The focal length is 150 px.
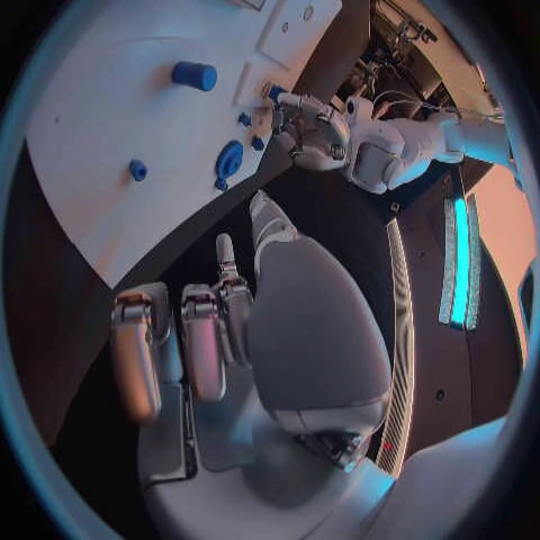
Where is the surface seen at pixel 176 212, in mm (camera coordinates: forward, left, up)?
(213, 142, 73)

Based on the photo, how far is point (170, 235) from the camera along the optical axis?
241mm

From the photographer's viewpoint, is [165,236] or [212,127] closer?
[212,127]

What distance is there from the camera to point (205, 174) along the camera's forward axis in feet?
0.718

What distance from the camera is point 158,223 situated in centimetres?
18.8

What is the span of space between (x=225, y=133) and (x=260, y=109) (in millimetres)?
82

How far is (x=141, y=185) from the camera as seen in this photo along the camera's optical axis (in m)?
0.121

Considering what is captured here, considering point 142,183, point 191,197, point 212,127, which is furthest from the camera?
point 191,197

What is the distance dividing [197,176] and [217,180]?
59 millimetres

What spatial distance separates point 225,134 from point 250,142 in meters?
0.091

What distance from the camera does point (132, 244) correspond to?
0.159 metres

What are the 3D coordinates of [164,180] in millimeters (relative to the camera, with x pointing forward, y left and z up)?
(151, 122, 87)

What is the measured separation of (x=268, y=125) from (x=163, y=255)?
0.996 feet

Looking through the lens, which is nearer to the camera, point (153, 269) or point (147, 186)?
point (147, 186)

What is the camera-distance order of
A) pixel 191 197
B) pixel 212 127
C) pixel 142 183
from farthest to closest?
1. pixel 191 197
2. pixel 212 127
3. pixel 142 183

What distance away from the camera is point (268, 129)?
0.938ft

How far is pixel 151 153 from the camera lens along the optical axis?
0.351 ft

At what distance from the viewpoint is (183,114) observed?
10.8 cm

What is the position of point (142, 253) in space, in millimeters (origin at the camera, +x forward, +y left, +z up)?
(191, 190, 20)

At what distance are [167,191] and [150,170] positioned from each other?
0.048 metres

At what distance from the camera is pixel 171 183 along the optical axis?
165mm

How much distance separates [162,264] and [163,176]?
18.0cm

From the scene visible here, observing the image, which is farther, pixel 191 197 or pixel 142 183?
pixel 191 197
